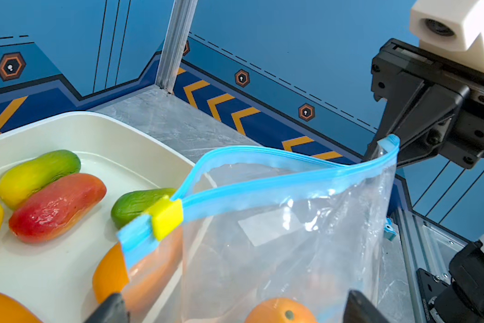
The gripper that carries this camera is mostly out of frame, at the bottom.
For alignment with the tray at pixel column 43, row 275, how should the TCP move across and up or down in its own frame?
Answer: Left by 8.7 inches, then down by 8.1 inches.
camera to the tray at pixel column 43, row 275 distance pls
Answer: 13.9 inches.
